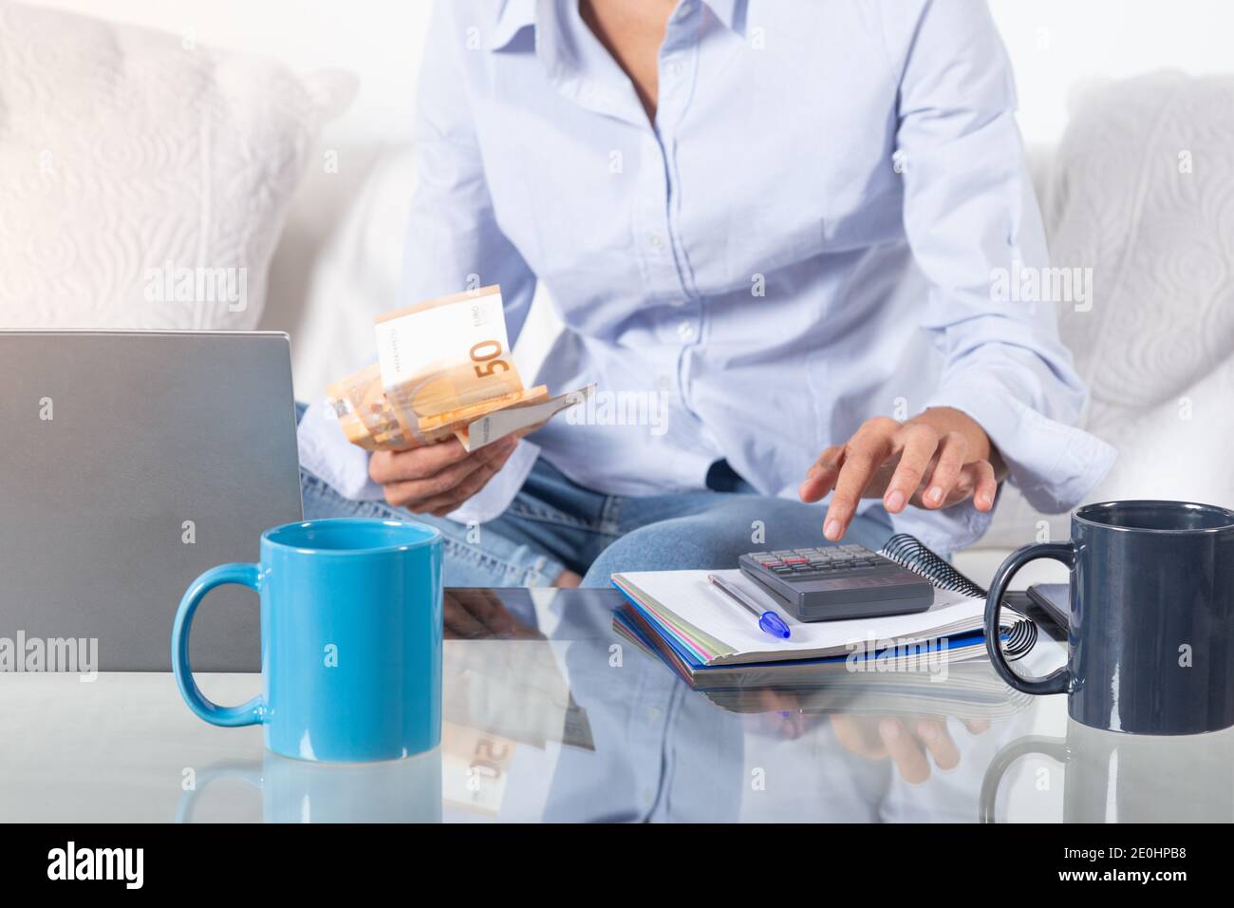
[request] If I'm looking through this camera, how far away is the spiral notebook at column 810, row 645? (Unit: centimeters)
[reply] 92.9
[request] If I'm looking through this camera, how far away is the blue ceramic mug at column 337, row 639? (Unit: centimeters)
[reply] 79.9
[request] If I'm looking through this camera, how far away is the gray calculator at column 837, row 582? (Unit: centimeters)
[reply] 97.4
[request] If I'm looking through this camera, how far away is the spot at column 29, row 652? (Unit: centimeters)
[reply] 92.8
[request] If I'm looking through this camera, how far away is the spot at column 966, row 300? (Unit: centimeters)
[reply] 137.8
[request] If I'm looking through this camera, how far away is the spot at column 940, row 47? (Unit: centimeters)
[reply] 140.5
